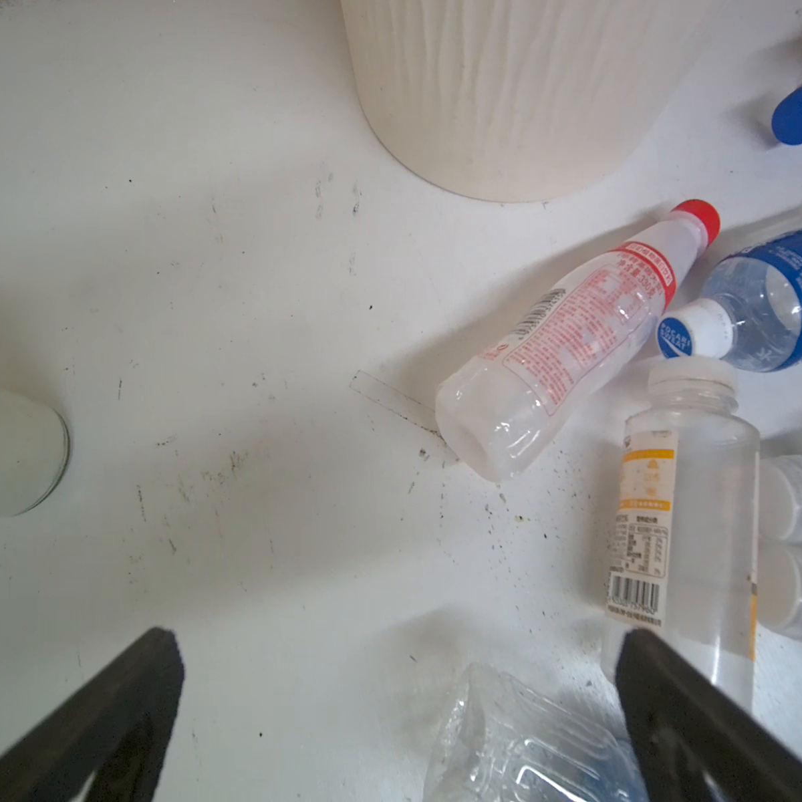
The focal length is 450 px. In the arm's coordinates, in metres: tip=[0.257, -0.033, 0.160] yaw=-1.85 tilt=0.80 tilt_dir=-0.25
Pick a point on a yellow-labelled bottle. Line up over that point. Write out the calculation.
Yellow-labelled bottle: at (683, 528)
Where the gripper would land: (402, 604)
Offset right in the image ≈ 0.123 m
Offset up in the image ≈ 0.032 m
Image right, in the arm's axes = (cos(yaw), sin(yaw)) = (cos(-1.85), sin(-1.85)) = (-0.276, -0.961)
Image up, in the arm's axes = (-sin(yaw), cos(yaw)) = (0.961, -0.276)
Move = offset right × image right + offset up × image up = 0.123 × (-0.276, -0.961) + 0.032 × (0.961, -0.276) = (-0.003, -0.127) m
New position = tip + move = (0.257, -0.033) + (-0.003, -0.127) = (0.254, -0.160) m
Length of the move = √((-0.003)² + (-0.127)²) = 0.127 m
Lined up already (within 0.02 m)? 0.127 ≥ 0.02, so no
